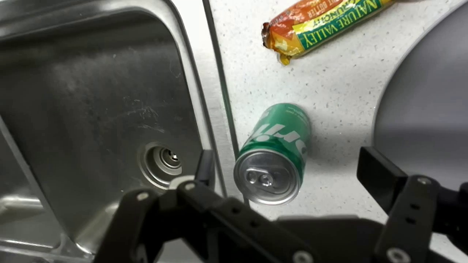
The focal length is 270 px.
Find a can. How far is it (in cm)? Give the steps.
Pixel: (270, 163)
Edges: (241, 147), (306, 159)
Apparent size = sqrt((306 - 241)**2 + (159 - 147)**2) = 66 px
Physical size ~ 5.3 cm
Depth = focal length * physical size / apparent size = 270 * 5.3 / 66 = 21.7 cm
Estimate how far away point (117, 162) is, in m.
0.593
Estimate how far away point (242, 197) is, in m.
0.359
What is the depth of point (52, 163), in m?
0.536
